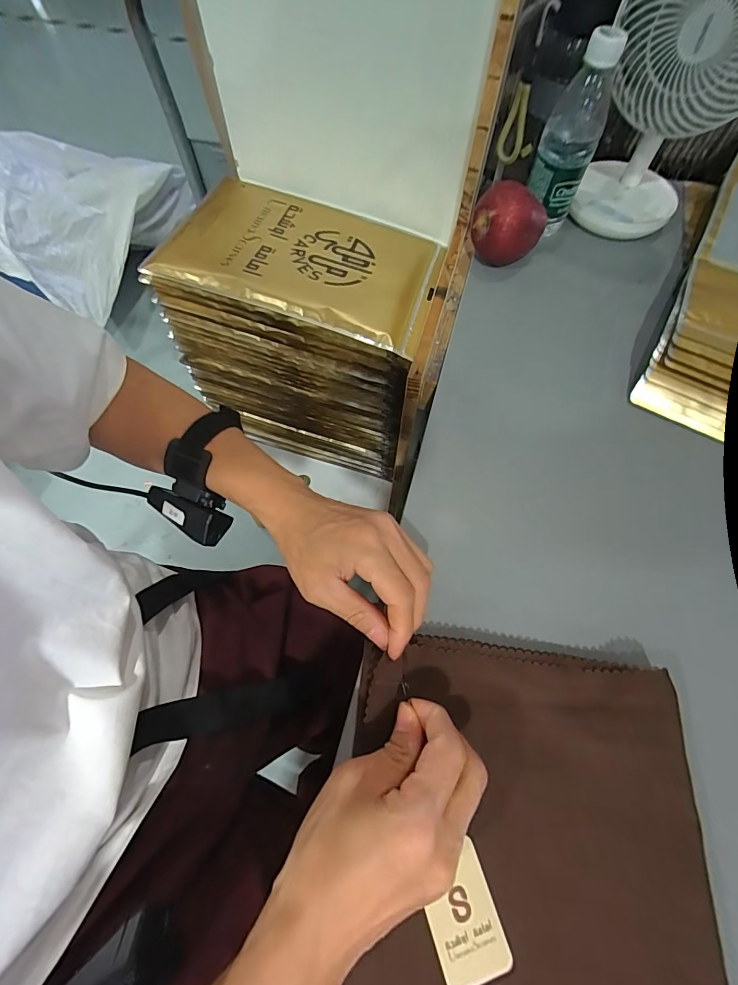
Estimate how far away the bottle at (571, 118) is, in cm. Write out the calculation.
Edge pixels: (624, 32), (543, 237)
Real span ~ 24.7 cm
Span in the image = sqrt((624 - 543)**2 + (237 - 32)**2) = 220 px
Focal length ~ 410 px
Distance from the camera = focal length * real span / span in the image = 410 * 24.7 / 220 = 46.0 cm
